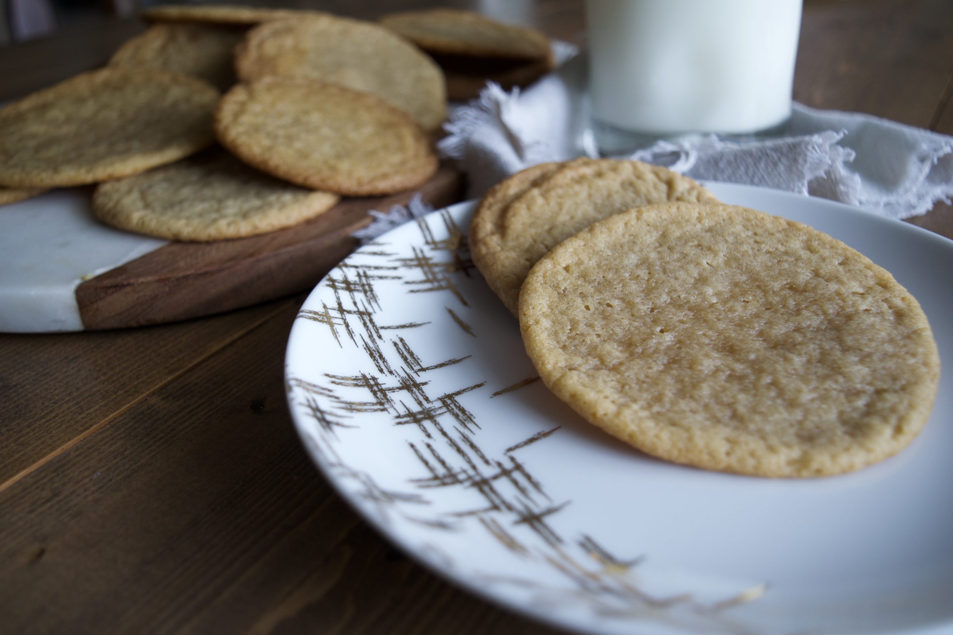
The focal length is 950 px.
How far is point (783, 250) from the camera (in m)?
0.206
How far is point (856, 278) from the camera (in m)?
0.198
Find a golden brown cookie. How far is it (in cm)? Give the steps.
Position in the image: (731, 340)
Opposite edges: (522, 294), (937, 385)
Size in pixels = √((937 - 522)² + (385 - 294)²) = 425 px
Physical size ≈ 8.3 cm
Depth = focal length × physical size / size in pixels = 950 × 8.3 / 425 = 18.6 cm
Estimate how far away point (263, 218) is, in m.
0.245
